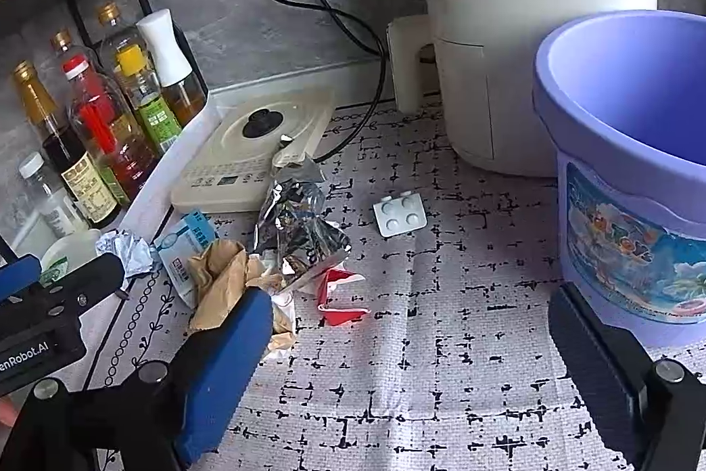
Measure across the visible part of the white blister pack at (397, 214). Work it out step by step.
Real span ≈ 4.2 cm
Opposite edges: (376, 220), (423, 208)
Span in pixels = sqrt((423 - 376)^2 + (220 - 208)^2) = 49 px
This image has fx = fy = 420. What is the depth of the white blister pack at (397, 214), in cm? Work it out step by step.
Distance from the camera = focal length * real span / span in pixels = 420 * 4.2 / 49 = 36.0 cm
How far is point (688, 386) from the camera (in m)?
0.060
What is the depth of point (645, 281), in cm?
18.3
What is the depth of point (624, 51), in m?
0.258
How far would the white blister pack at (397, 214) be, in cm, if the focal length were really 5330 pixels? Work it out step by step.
Distance from the camera = focal length * real span / span in pixels = 5330 * 4.2 / 49 = 456.9 cm
